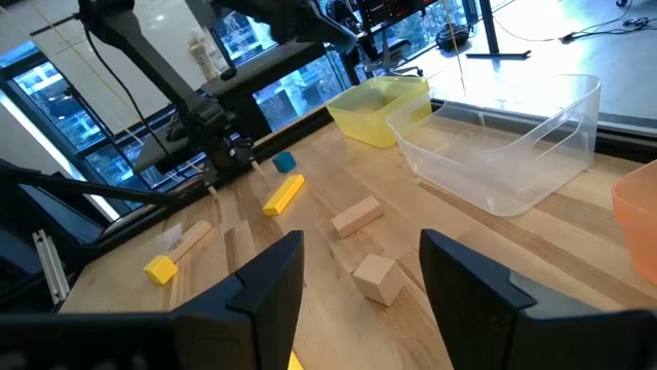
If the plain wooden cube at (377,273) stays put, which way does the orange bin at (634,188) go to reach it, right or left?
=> left
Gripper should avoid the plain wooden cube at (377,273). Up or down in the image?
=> up
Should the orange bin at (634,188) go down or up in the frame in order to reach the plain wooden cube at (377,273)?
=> down
